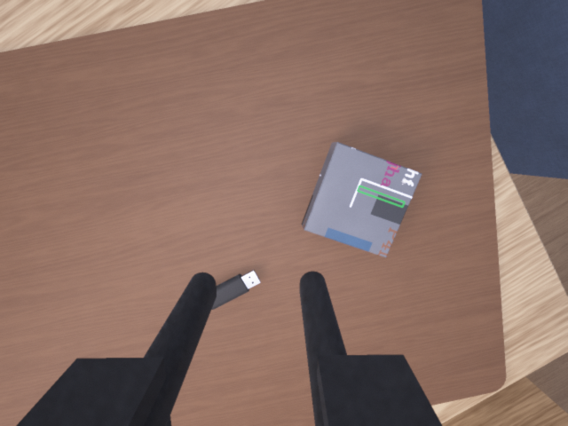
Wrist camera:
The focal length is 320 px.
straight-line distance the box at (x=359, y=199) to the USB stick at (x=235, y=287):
0.124 metres.
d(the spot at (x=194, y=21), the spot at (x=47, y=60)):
0.111 metres.
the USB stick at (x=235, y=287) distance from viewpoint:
0.268 metres.
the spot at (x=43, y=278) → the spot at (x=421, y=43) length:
0.356 metres.
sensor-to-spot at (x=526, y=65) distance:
0.512 metres.
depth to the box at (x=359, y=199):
0.246 metres.
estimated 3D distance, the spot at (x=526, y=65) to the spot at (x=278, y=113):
0.495 metres.
